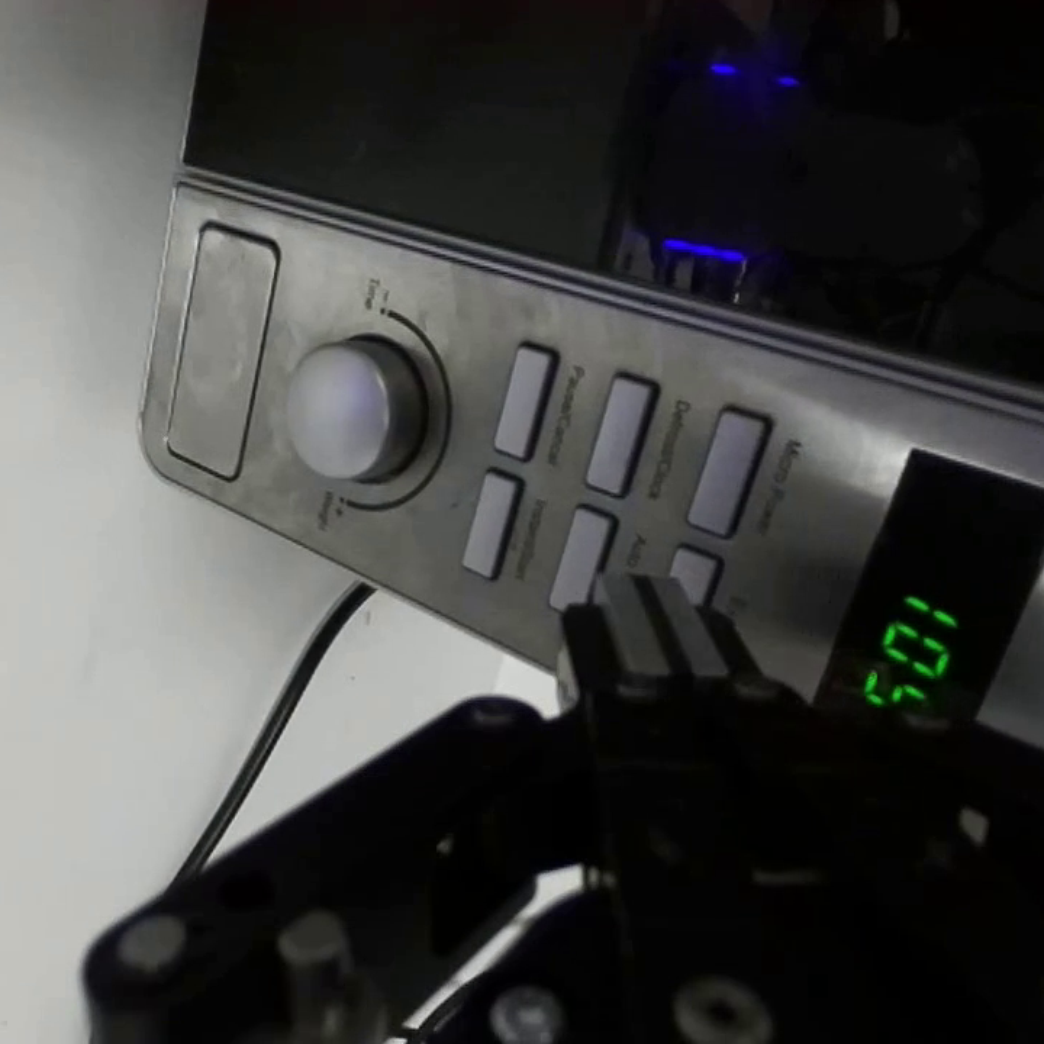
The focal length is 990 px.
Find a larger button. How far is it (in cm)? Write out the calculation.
Location: (740, 432)
Opposite edges: (708, 531), (747, 415)
Apparent size = √((747 − 708)² + (531 − 415)²) = 122 px
True size ≈ 2.2 cm
Depth = focal length × true size / apparent size = 990 × 2.2 / 122 = 17.9 cm
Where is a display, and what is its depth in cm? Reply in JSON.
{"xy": [972, 524], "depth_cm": 16.0}
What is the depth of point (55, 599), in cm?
28.0
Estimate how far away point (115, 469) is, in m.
0.279
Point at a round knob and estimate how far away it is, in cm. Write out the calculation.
Location: (353, 396)
Opposite edges: (356, 340), (356, 479)
Apparent size = 479 − 340 = 139 px
True size ≈ 2.9 cm
Depth = focal length × true size / apparent size = 990 × 2.9 / 139 = 20.7 cm
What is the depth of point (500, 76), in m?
0.195
